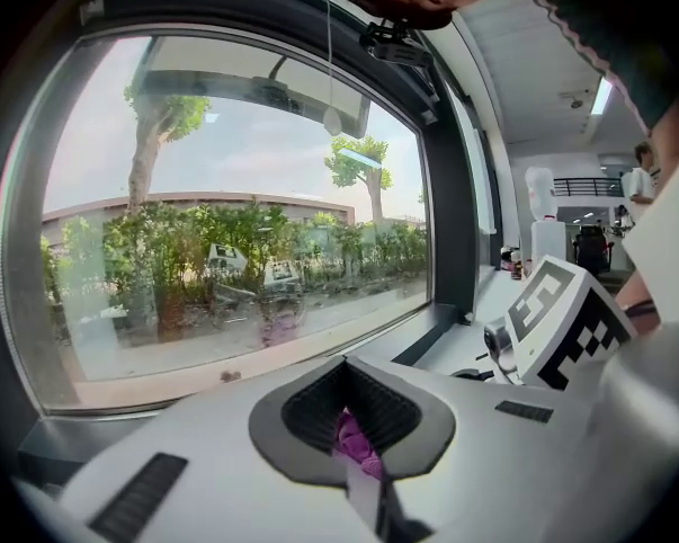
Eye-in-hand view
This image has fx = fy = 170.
The surface at <394, 231> lies at a distance from the surface at <247, 190> of about 0.306 m.
The distance between the camera and the surface at <501, 276> comes out to 1.038 m.
Going straight from the surface at <435, 326> to the surface at <364, 303> covers 0.163 m.
The depth of the surface at <435, 326> is 0.321 m.
The scene depth at the surface at <247, 190> is 0.194 m.
The surface at <364, 303> sits 0.324 m from the camera.
